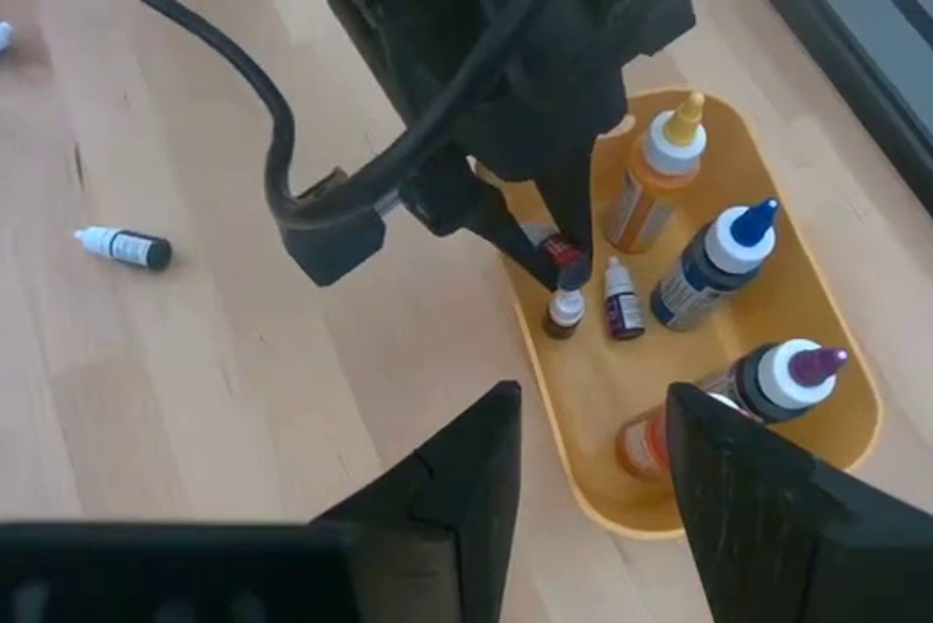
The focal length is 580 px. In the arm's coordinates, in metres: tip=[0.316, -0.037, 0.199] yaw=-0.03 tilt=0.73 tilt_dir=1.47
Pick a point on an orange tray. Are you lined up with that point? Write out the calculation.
Orange tray: pixel (603, 378)
Where the gripper would land, going straight down: (530, 493)
Error right in the picture ≈ 0.041 m
Error up in the picture ≈ 0.062 m
Picture right, in the arm's axes = (cos(yaw), sin(yaw)) = (cos(-0.03), sin(-0.03)) = (1.000, -0.030)
Picture up, in the arm's axes = (-sin(yaw), cos(yaw)) = (0.030, 1.000)
Move = error right * picture right + error up * picture up = 0.041 * (1.000, -0.030) + 0.062 * (0.030, 1.000) = (0.043, 0.061) m
New position = tip + move = (0.316, -0.037) + (0.043, 0.061) = (0.359, 0.024) m
Distance to move = sqrt(0.043^2 + 0.061^2) = 0.075 m
Lined up (within 0.02 m)? 0.075 >= 0.02, so no
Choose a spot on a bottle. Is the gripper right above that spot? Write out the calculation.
Bottle: pixel (726, 251)
Where the gripper would land, going straight down: (530, 493)
Error right in the picture ≈ 0.081 m
Error up in the picture ≈ 0.095 m
Picture right, in the arm's axes = (cos(yaw), sin(yaw)) = (cos(-0.03), sin(-0.03)) = (1.000, -0.030)
Picture up, in the arm's axes = (-sin(yaw), cos(yaw)) = (0.030, 1.000)
Move = error right * picture right + error up * picture up = 0.081 * (1.000, -0.030) + 0.095 * (0.030, 1.000) = (0.084, 0.093) m
New position = tip + move = (0.316, -0.037) + (0.084, 0.093) = (0.400, 0.056) m
Distance to move = sqrt(0.084^2 + 0.093^2) = 0.125 m
Lined up (within 0.02 m)? 0.125 >= 0.02, so no
